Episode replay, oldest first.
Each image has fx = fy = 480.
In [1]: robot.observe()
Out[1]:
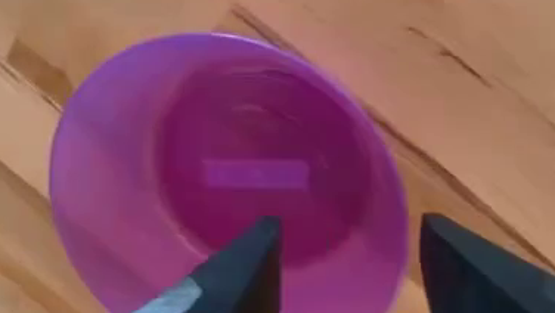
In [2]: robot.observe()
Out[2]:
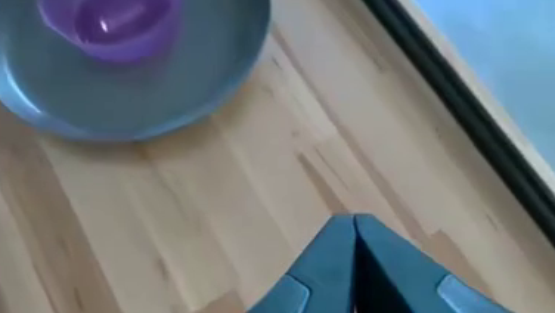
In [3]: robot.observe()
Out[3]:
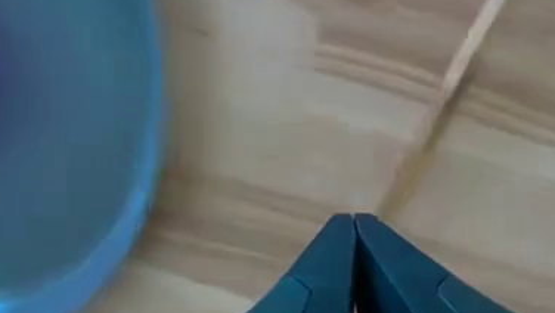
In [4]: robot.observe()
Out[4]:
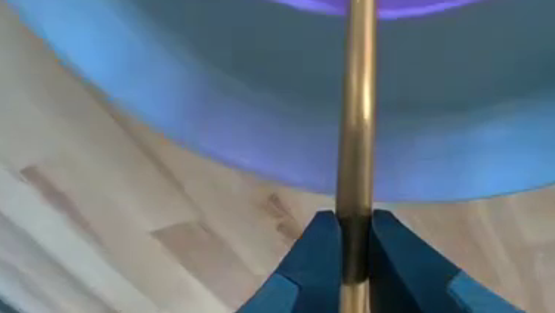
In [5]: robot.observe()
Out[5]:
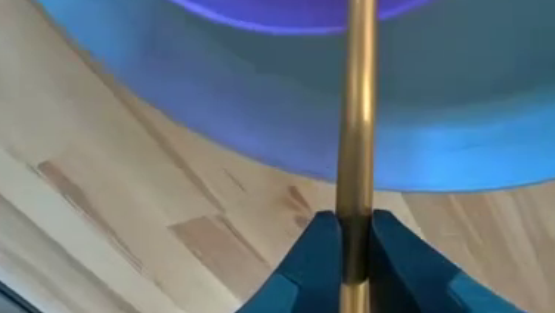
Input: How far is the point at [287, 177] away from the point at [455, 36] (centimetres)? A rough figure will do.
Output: 10
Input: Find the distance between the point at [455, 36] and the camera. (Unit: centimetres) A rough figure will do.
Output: 16
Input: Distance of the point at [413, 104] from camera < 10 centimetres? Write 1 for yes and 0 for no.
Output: 0
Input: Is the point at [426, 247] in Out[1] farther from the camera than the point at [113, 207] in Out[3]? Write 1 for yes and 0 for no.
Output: 0
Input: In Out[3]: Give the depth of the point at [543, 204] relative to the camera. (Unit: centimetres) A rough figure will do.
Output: 18
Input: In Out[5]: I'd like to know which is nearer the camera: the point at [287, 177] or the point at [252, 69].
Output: point at [252, 69]
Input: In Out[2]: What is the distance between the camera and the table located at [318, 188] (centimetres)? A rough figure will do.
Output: 41
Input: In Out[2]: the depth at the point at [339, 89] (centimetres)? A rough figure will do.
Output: 44
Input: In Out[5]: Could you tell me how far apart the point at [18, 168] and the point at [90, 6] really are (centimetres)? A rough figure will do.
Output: 13
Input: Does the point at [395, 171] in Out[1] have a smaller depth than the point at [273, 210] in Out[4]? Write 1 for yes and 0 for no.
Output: 1
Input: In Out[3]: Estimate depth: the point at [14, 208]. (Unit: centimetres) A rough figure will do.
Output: 24
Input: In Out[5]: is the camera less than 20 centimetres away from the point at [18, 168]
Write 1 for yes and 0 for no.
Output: 0
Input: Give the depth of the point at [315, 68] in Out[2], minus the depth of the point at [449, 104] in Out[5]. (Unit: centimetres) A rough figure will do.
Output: 27
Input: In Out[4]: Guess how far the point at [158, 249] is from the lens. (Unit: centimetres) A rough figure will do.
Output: 28
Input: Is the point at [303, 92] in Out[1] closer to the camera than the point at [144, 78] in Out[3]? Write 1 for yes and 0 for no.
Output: 1
